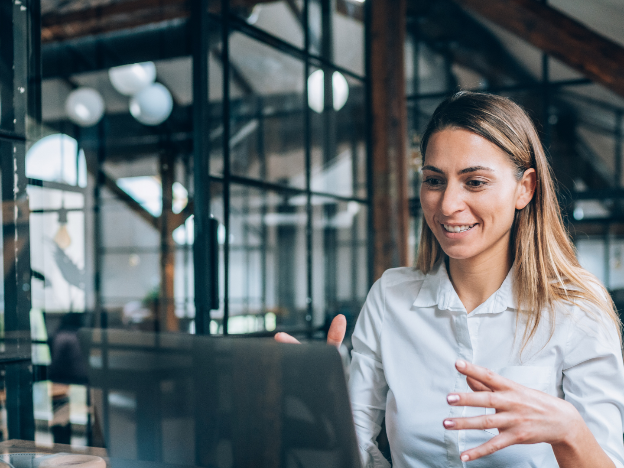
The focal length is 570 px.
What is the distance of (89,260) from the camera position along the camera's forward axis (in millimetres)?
7029

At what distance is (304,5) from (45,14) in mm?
2105

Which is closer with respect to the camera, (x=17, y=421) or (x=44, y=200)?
(x=17, y=421)

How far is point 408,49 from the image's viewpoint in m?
5.68

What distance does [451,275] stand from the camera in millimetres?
1356

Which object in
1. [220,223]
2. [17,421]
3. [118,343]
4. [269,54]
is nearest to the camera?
[118,343]

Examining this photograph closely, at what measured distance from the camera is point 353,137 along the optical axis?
4.71 meters

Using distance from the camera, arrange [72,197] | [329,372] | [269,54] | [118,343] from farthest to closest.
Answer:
[72,197], [269,54], [118,343], [329,372]

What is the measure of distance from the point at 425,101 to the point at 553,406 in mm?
4894

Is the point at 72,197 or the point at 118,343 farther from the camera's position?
the point at 72,197

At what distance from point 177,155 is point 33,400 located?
271 inches

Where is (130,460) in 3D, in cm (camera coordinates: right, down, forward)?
(-29, 37, 93)

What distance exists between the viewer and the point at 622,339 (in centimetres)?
128

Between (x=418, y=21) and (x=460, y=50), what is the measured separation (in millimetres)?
565

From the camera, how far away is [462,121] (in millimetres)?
1187

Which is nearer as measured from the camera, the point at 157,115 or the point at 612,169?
the point at 157,115

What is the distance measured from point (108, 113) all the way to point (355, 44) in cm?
560

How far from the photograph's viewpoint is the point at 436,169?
3.94 ft

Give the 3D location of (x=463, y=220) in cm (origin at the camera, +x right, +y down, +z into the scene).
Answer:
(31, -3, 118)

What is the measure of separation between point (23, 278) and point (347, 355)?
152 centimetres

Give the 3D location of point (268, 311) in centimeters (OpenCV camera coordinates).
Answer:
(-65, 116, 856)

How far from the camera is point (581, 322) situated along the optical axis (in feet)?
3.69

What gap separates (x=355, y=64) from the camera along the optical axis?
4.60 metres
